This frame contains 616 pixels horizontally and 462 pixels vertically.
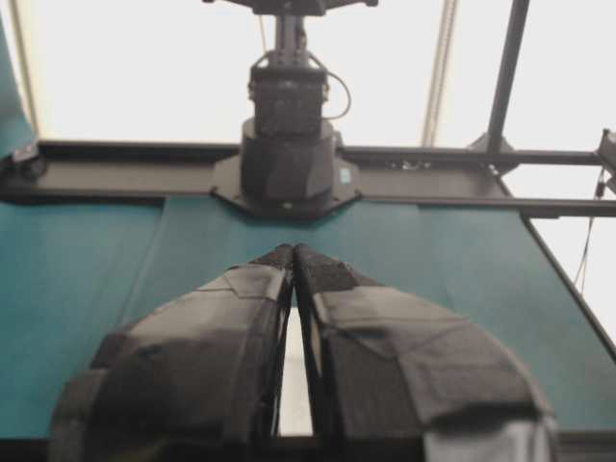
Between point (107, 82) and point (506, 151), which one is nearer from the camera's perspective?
point (506, 151)

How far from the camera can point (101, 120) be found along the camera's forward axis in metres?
1.609

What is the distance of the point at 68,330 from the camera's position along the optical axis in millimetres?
620

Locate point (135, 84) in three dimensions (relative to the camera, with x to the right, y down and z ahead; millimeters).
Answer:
(-409, -364, 1555)

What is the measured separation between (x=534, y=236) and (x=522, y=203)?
0.073 metres

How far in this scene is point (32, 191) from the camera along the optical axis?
0.878m

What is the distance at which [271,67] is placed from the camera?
72.7 centimetres

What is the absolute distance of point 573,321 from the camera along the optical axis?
0.651 meters

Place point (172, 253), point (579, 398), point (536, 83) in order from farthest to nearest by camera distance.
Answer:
1. point (536, 83)
2. point (172, 253)
3. point (579, 398)

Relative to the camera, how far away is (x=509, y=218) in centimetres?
85.1

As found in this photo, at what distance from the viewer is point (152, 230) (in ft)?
2.631

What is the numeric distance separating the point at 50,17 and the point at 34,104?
23.8cm

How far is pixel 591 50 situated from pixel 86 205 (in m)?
1.263

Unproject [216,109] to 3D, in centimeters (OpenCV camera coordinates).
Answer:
(-20.7, -30.5, 158.1)

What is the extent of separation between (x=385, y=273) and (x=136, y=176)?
17.29 inches

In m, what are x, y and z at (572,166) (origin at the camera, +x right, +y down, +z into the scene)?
(0.470, -0.103, 1.041)

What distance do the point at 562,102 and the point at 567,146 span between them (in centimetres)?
12.1

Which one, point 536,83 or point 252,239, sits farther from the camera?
point 536,83

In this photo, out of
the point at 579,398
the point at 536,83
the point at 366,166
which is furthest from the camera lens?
the point at 536,83

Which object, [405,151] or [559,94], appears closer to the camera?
[405,151]

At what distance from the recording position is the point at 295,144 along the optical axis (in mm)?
794

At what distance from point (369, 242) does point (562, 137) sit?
3.405 feet

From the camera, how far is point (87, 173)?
950 millimetres
